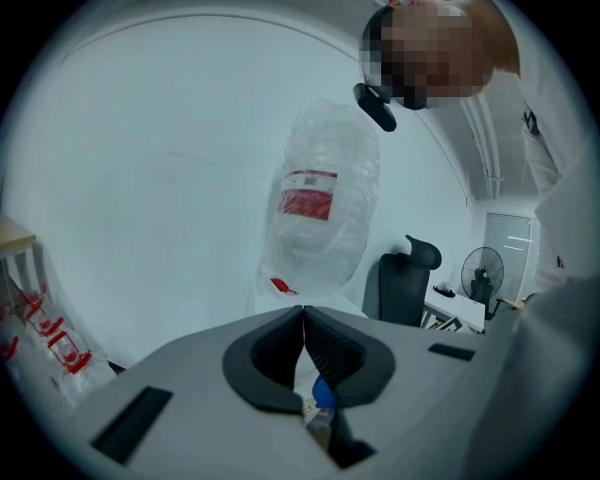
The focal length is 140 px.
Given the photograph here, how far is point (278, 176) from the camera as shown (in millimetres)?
429

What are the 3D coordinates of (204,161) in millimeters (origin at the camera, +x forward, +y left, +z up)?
(341, 283, 230)

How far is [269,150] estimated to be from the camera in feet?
1.328

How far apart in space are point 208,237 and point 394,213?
0.853 m

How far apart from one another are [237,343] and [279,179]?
1.473 ft

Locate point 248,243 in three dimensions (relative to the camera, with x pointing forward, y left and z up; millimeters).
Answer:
(430, 161, -12)

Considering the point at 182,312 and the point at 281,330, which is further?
the point at 182,312

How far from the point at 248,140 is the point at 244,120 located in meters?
0.078

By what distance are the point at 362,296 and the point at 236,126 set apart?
91.3 centimetres

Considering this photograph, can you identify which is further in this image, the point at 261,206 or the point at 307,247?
the point at 261,206

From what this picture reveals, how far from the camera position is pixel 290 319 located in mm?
87

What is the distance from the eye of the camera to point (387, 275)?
0.609 meters

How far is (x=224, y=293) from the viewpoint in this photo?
42.5 centimetres

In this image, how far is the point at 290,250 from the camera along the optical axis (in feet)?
0.938

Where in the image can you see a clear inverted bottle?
(319, 206)

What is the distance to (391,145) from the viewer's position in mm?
611

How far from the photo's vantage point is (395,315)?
614mm
